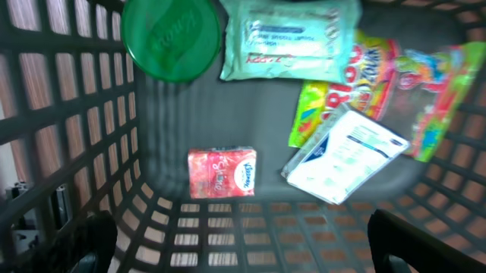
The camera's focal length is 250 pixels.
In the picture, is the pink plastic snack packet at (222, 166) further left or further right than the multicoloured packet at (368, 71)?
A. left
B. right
A
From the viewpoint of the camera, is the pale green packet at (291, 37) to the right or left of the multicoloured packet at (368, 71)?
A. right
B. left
B
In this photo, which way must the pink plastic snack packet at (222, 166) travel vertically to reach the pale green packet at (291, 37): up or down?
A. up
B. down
A
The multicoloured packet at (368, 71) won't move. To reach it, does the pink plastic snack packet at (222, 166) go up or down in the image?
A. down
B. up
B
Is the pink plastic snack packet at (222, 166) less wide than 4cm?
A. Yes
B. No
B
